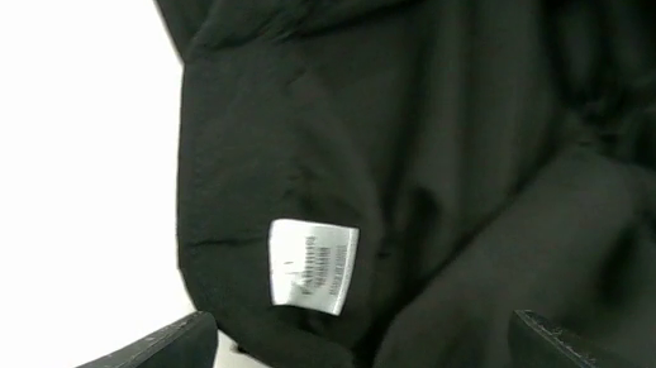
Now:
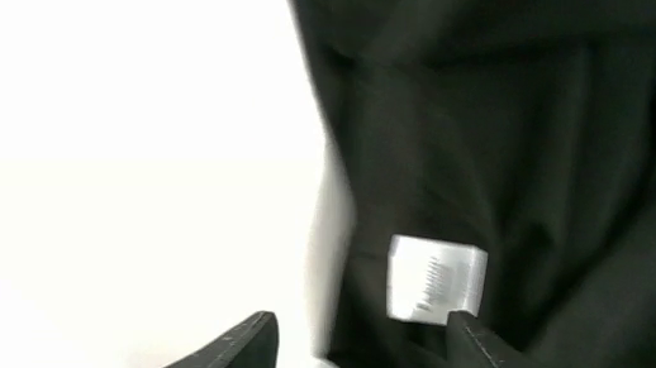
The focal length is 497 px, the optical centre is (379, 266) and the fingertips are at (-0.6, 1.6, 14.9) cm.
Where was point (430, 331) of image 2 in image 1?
[312, 315]
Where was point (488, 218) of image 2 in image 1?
[368, 194]
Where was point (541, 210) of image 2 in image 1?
[427, 176]
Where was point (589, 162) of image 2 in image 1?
[481, 117]
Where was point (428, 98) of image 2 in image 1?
[296, 69]
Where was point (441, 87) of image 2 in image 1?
[308, 55]
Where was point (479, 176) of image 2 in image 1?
[357, 147]
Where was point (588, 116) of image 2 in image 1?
[474, 67]
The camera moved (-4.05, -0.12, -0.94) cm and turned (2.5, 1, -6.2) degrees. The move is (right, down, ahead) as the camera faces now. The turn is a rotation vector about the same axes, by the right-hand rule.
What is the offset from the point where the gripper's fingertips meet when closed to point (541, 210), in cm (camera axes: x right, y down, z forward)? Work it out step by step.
In image 1: (427, 176)
Lens distortion: small
With the camera's turn undone = (427, 176) rotated by (-2.5, -1, 6.2) degrees = (426, 204)
Disparity in x = 426 - 541 = -115 px
Pixels from centre = 426 - 379 = 47 px
Depth = (focal length * move right - pixels from centre * move ahead) / disparity = (497 * (-4.05) - 47 * (-0.94)) / (-115) = (-2012.85 - (-44.18)) / (-115) = -1968.67 / (-115) = 17.1 cm
Right of the camera = (x - centre x) * depth / focal length = (541 - 379) * 17.1 / 497 = 5.6 cm
Down from the camera = (y - centre y) * depth / focal length = (210 - 266) * 17.1 / 497 = -1.9 cm
From the fingertips = (right, down, depth) - fingertips = (5.6, -1.9, 17.1) - (-0.6, 1.6, 14.9) = (6.2, -3.5, 2.2) cm
If I closed now, would that point be between the fingertips? no
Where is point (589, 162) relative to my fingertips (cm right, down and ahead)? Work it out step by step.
In image 1: (481, 117)
Lens distortion: small
With the camera's turn undone = (481, 117) rotated by (-2.5, -1, 6.2) degrees = (485, 152)
Disparity in x = 485 - 589 = -104 px
Pixels from centre = 485 - 379 = 106 px
Depth = (focal length * move right - pixels from centre * move ahead) / disparity = (497 * (-4.05) - 106 * (-0.94)) / (-104) = (-2012.85 - (-99.64)) / (-104) = -1913.21 / (-104) = 18.4 cm
Right of the camera = (x - centre x) * depth / focal length = (589 - 379) * 18.4 / 497 = 7.8 cm
Down from the camera = (y - centre y) * depth / focal length = (162 - 266) * 18.4 / 497 = -3.9 cm
From the fingertips = (right, down, depth) - fingertips = (7.8, -3.9, 18.4) - (-0.6, 1.6, 14.9) = (8.4, -5.5, 3.5) cm
If I closed now, would that point be between the fingertips? no
